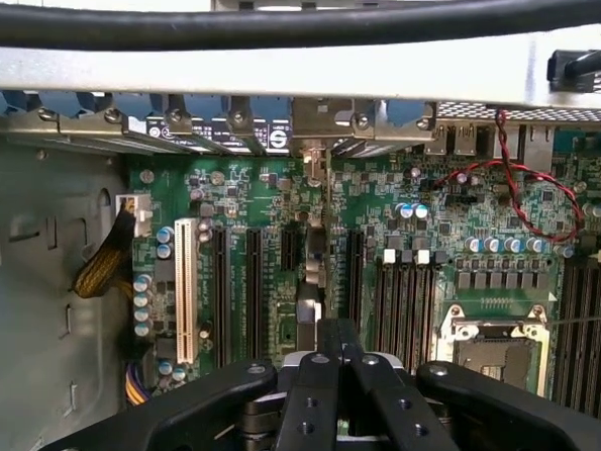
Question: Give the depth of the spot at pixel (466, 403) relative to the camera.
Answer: Around 9.5 cm.

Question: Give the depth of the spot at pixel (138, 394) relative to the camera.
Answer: Around 21.4 cm.

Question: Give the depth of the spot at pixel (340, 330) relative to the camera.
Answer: Around 14.2 cm.

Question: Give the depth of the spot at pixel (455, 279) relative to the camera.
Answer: Around 25.1 cm.

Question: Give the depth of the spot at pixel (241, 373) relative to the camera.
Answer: Around 10.4 cm.

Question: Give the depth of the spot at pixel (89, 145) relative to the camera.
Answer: Around 16.3 cm.

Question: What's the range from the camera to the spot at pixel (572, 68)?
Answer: Somewhere near 8.9 cm.

